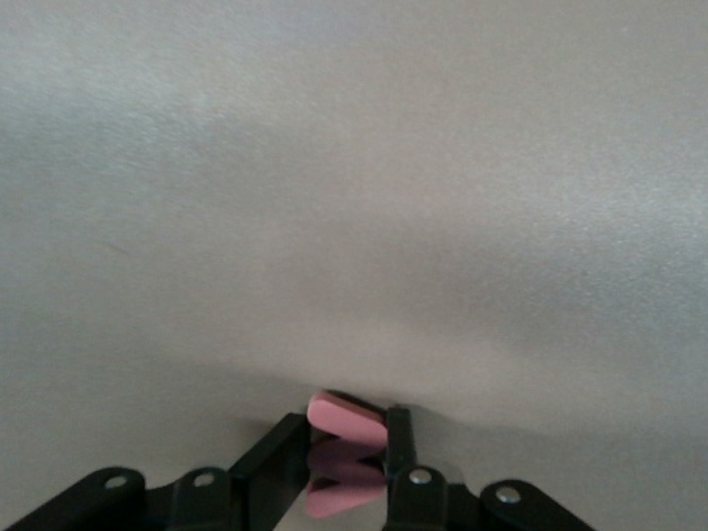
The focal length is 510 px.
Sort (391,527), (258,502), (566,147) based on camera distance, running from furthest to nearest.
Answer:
(566,147) > (258,502) > (391,527)

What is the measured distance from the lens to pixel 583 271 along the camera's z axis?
0.153 metres

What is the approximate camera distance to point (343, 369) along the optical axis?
0.159 m

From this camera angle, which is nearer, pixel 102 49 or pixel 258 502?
pixel 258 502

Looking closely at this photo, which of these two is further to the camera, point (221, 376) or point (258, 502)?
point (221, 376)

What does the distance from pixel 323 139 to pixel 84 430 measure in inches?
4.74

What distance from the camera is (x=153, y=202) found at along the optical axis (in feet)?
0.509

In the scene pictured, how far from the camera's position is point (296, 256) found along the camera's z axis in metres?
0.155

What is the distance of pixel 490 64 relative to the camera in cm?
14.5

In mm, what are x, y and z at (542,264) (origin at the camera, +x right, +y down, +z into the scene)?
(58, 0, 153)

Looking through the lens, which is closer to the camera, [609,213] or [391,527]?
[391,527]

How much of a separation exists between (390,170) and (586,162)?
59 millimetres

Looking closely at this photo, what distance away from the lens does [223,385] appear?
6.36 inches

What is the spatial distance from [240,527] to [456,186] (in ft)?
0.345

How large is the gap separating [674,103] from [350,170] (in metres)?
0.098

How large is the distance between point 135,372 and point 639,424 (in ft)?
0.529

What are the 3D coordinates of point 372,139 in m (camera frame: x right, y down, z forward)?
(0.005, -0.037, 0.150)

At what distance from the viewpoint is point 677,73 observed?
0.144 meters

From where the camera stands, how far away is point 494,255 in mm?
153

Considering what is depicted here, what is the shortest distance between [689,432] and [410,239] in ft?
0.359

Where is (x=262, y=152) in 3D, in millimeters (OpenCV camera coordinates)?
(-27, -34, 152)

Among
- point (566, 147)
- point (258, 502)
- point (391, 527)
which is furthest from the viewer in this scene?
point (566, 147)

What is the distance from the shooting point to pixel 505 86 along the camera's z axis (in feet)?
0.479
